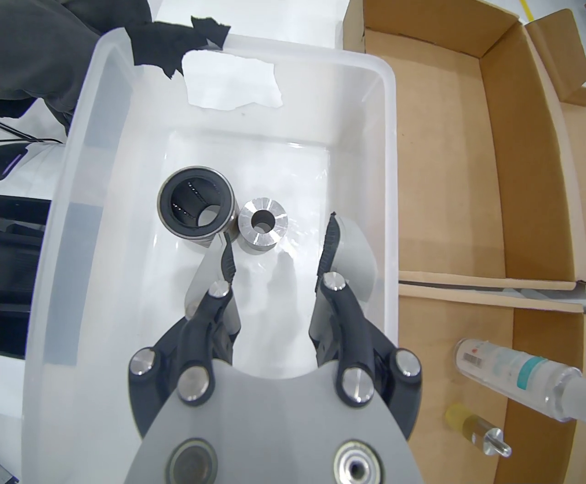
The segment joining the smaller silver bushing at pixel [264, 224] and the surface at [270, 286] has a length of 2.5 inches.
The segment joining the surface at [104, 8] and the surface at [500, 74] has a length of 25.9 inches.
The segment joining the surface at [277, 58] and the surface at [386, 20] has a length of 8.8 inches.
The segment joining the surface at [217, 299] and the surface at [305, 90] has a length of 6.6 inches.
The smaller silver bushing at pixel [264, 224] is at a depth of 7.5 inches.
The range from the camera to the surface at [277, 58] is 5.7 inches.
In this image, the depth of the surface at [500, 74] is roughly 9.9 inches.
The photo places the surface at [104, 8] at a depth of 13.9 inches.
